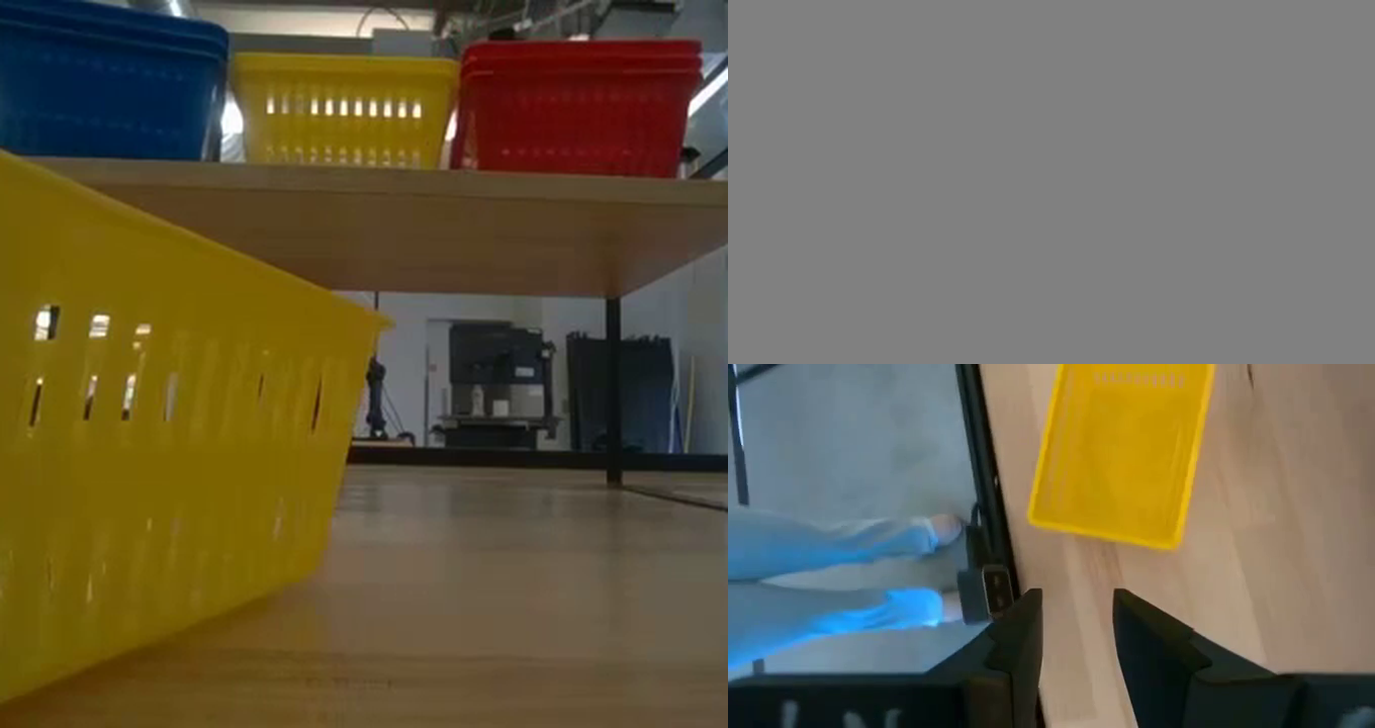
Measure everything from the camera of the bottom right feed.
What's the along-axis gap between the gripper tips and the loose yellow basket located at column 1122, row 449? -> 20.3cm
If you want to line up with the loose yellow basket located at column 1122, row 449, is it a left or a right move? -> right
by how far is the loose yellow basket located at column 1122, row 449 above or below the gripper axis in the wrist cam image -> 3.4cm up
